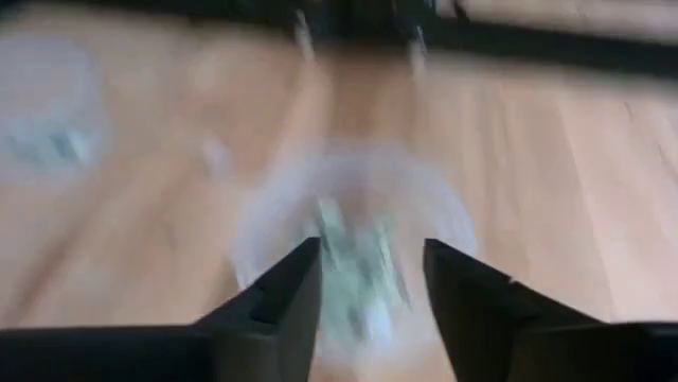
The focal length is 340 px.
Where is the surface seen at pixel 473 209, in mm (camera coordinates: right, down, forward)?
(82, 11, 219)

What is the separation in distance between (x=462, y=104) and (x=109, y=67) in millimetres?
309

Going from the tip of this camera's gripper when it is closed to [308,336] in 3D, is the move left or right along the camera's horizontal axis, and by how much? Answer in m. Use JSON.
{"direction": "left", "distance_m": 0.019}

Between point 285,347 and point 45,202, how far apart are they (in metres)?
0.236

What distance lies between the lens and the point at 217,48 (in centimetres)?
32.5

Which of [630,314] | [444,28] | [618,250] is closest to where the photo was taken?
[630,314]

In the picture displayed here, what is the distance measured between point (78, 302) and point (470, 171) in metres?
0.245

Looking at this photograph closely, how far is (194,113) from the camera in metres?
0.269

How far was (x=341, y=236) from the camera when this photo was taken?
20.7 cm

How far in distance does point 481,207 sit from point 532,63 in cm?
17.9

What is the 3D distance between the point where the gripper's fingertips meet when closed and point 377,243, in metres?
0.096

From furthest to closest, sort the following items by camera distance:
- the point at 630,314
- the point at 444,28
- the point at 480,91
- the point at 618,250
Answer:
1. the point at 444,28
2. the point at 480,91
3. the point at 618,250
4. the point at 630,314

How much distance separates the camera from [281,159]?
24.2 cm

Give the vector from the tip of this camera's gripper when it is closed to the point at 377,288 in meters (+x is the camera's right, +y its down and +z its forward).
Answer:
(0.007, 0.033, 0.078)

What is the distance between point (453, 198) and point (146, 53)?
11.91 inches

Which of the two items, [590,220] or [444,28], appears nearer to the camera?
[590,220]

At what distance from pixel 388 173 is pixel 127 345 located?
0.211 meters

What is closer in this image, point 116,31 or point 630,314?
point 630,314

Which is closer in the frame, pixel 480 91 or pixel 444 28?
pixel 480 91

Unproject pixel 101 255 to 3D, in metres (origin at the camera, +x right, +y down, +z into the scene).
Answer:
(-0.139, 0.036, 0.194)

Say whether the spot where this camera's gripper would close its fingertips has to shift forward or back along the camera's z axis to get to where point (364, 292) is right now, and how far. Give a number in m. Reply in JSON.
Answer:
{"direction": "forward", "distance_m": 0.077}

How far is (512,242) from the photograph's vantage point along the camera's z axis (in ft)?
0.672

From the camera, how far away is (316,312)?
92 mm

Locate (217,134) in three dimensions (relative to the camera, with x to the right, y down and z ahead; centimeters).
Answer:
(-9.5, -4.3, 25.5)

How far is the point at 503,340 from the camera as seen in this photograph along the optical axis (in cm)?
6.3

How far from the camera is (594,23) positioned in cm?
35.9

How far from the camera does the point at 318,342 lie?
0.169 m
